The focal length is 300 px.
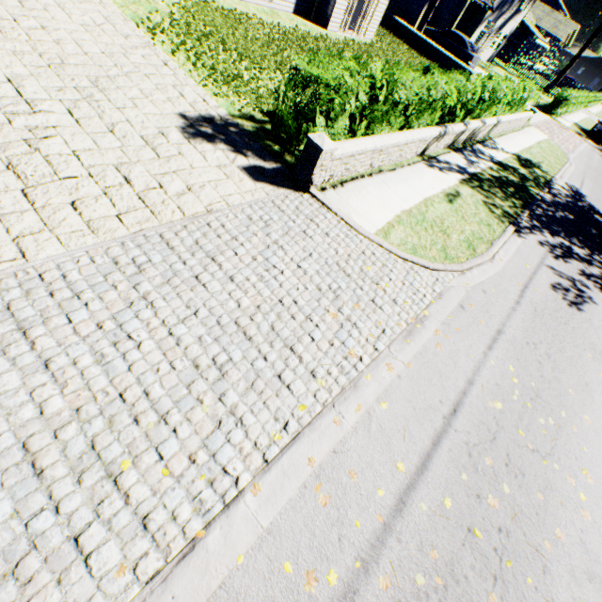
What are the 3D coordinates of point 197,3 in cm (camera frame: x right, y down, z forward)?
(-346, -991, 1002)

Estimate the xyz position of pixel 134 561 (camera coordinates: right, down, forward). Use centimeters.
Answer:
(-126, 197, 228)

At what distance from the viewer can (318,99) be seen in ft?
22.2

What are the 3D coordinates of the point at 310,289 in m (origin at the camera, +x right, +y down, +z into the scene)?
(0.15, -0.18, 4.49)

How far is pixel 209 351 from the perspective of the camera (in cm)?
338

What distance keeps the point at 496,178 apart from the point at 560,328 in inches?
256

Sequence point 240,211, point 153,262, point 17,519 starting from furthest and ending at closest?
point 240,211 → point 153,262 → point 17,519

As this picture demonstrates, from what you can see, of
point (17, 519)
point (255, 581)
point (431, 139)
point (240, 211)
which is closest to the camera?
point (17, 519)

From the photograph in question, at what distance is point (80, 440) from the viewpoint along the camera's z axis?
254 cm

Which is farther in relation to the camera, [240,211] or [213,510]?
[240,211]

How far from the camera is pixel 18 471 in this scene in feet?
7.57

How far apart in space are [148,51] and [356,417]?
29.5 ft

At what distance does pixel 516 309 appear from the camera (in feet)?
20.7

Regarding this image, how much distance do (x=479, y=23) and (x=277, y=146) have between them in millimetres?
32780

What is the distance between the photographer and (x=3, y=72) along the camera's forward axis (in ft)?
15.9

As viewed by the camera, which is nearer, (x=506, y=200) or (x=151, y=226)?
(x=151, y=226)

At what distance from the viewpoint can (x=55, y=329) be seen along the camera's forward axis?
2990 millimetres

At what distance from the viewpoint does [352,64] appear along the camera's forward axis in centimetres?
614

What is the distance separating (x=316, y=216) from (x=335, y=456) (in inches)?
158

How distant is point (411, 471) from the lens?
3482 mm

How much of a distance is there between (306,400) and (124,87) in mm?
6767

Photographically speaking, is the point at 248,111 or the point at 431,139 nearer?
the point at 248,111

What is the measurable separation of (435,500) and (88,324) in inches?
167
